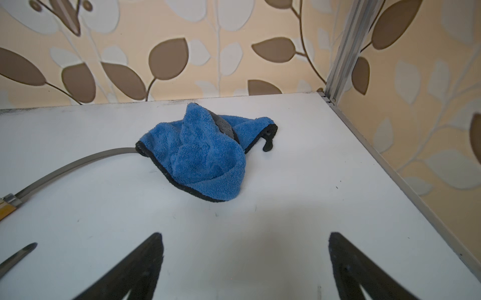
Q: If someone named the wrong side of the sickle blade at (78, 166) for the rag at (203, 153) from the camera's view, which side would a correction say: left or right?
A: Right
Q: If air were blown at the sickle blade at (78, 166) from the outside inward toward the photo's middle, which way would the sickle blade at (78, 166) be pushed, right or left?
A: Right
